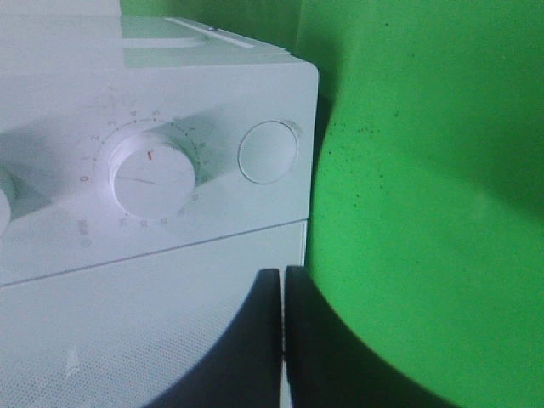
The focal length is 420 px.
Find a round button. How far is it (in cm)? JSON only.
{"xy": [268, 153], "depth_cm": 22.2}
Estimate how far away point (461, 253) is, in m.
0.164
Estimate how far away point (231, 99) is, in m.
0.203
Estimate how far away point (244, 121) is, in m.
0.210
